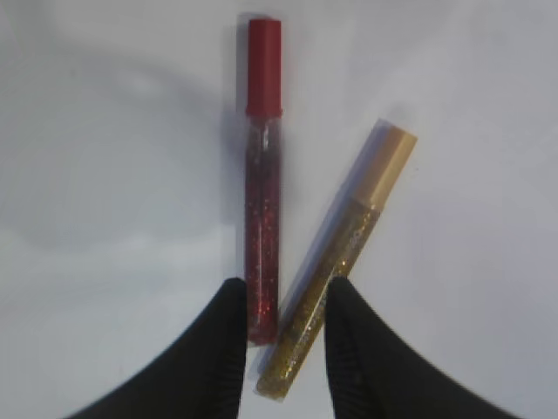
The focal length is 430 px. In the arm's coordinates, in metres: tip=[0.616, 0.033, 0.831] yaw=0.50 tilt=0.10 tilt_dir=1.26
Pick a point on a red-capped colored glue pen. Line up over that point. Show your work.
Red-capped colored glue pen: pixel (264, 113)
Going straight down, the gripper lands at: (277, 244)
Gap right in the image ≈ -0.005 m
Gap up in the image ≈ 0.051 m
Image right, in the arm's axes = (cos(yaw), sin(yaw)) = (cos(0.50), sin(0.50)) = (0.878, 0.479)
Image up, in the arm's axes = (-sin(yaw), cos(yaw)) = (-0.479, 0.878)
Move = gap right · image right + gap up · image up = -0.005 · (0.878, 0.479) + 0.051 · (-0.479, 0.878) = (-0.029, 0.042) m
Goal = tip + move = (0.616, 0.033) + (-0.029, 0.042) = (0.587, 0.075) m
Distance to move = √((-0.029)² + 0.042²) = 0.051 m
Lined up to begin with (within 0.02 m)? 0.051 ≥ 0.02, so no
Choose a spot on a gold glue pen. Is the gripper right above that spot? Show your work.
Gold glue pen: pixel (388, 147)
Going straight down, the gripper lands at: (277, 244)
Gap right in the image ≈ 0.043 m
Gap up in the image ≈ 0.037 m
Image right, in the arm's axes = (cos(yaw), sin(yaw)) = (cos(0.50), sin(0.50)) = (0.878, 0.479)
Image up, in the arm's axes = (-sin(yaw), cos(yaw)) = (-0.479, 0.878)
Move = gap right · image right + gap up · image up = 0.043 · (0.878, 0.479) + 0.037 · (-0.479, 0.878) = (0.020, 0.053) m
Goal = tip + move = (0.616, 0.033) + (0.020, 0.053) = (0.636, 0.086) m
Distance to move = √(0.020² + 0.053²) = 0.057 m
Lined up (within 0.02 m)? 0.057 ≥ 0.02, so no
